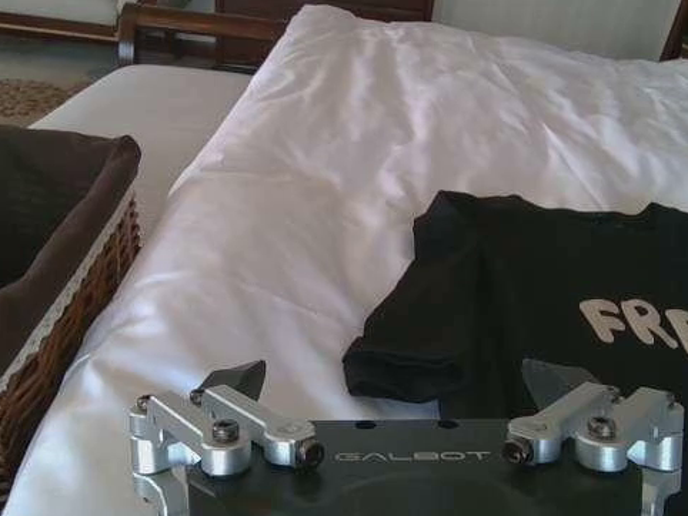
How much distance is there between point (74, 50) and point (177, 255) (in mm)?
3185

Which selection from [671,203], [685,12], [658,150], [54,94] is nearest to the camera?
[671,203]

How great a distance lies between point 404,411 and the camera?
34.7 cm

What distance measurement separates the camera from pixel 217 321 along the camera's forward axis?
351 mm

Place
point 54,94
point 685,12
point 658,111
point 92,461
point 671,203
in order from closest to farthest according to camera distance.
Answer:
point 92,461
point 671,203
point 658,111
point 54,94
point 685,12

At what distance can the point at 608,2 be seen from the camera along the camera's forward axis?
10.631ft

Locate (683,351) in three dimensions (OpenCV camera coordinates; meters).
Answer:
(0.260, 0.072, 0.421)

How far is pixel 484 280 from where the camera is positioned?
44.3 cm

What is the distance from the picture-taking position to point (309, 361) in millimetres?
358

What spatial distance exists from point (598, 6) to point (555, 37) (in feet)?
0.96

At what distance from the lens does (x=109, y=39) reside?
8.898 ft

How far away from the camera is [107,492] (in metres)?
0.24

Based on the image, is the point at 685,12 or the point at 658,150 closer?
the point at 658,150

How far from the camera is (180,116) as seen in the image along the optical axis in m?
1.23

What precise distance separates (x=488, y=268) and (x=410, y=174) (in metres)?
0.23

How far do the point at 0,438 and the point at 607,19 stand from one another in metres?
3.79

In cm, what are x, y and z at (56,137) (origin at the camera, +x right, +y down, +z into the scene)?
(-26.8, -11.2, 52.8)

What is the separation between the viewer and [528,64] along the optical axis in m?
1.27

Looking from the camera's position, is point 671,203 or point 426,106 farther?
point 426,106

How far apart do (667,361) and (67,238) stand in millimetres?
443

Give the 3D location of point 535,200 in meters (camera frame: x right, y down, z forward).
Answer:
(0.222, -0.067, 0.641)

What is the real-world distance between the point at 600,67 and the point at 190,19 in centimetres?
111.2
